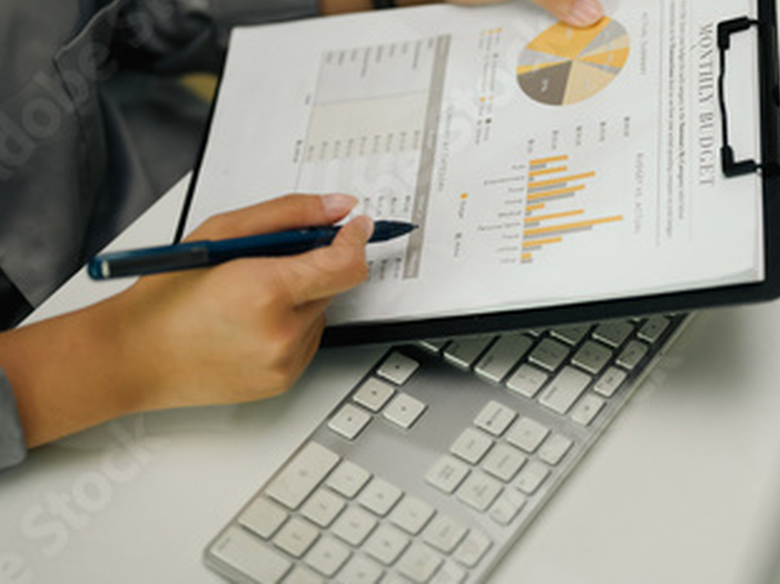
[INFO] range to the clipboard clip at pixel [723, 96]: 88.9 centimetres
[INFO] camera-to-pen at pixel [226, 249] distance: 87.2 centimetres
[INFO] the pen at pixel [226, 249] tip-to-tip length: 15.7 centimetres
[INFO] required jaw opening for the pen at pixel [226, 249]: 1.0 centimetres
